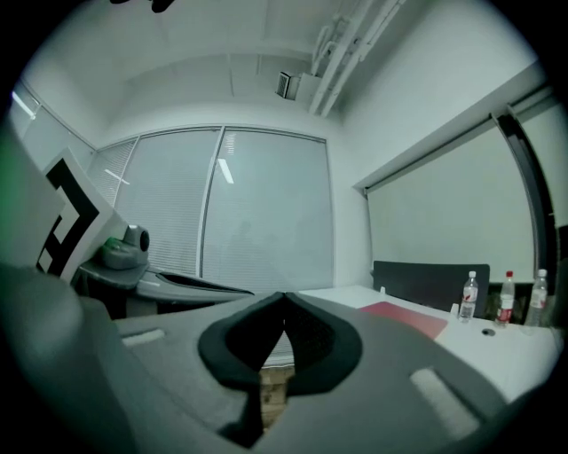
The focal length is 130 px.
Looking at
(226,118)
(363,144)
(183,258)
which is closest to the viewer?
(183,258)

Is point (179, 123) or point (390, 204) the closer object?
point (390, 204)

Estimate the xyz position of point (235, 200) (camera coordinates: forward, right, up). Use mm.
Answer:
(1161, -441, 215)

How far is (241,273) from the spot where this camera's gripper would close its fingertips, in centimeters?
107.9

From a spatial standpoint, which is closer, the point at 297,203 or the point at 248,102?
the point at 297,203

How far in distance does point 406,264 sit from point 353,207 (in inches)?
31.57

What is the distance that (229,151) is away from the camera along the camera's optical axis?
1239mm

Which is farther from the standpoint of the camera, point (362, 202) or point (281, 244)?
point (362, 202)

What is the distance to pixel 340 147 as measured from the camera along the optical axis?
4.808 ft

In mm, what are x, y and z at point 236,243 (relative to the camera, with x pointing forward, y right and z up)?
(1099, -408, -159)

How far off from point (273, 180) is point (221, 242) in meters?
0.747

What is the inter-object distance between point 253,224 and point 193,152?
1032 millimetres

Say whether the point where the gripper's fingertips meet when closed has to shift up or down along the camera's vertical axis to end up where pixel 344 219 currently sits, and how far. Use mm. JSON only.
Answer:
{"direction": "up", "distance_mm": 106}

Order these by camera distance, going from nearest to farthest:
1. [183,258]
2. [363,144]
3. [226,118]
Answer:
[183,258] < [363,144] < [226,118]

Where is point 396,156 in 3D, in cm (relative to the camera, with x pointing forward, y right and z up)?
(79.1, 86.0, 52.6)

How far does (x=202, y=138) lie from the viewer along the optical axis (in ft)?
3.953

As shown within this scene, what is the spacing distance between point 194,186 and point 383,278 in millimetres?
1791

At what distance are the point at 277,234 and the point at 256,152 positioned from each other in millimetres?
871

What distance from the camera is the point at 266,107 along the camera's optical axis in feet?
4.627

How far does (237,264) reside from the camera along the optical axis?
1069mm

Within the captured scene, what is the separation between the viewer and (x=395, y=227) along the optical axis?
3.146 feet

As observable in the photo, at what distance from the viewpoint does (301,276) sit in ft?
3.741

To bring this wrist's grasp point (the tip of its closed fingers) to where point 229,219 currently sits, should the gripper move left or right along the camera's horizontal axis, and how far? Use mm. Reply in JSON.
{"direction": "left", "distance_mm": 474}

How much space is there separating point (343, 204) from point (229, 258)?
1.201 metres

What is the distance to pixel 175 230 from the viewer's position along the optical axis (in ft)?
3.290

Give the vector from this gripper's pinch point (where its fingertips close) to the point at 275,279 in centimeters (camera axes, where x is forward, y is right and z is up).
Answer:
(99.3, -7.0, -41.9)

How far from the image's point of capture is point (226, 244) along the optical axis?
42.67 inches
